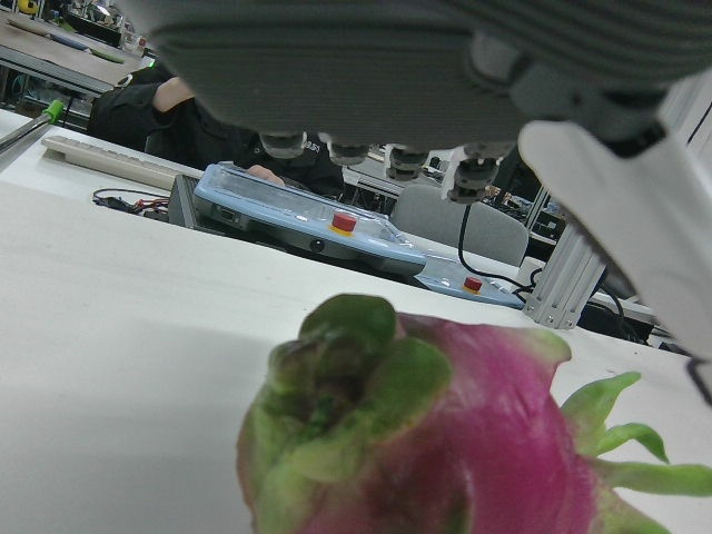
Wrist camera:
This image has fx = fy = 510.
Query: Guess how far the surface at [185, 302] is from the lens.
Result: 351 millimetres.
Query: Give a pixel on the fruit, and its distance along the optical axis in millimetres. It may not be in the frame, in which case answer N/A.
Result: [444, 445], 127 millimetres
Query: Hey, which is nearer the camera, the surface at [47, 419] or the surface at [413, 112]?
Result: The surface at [413, 112].
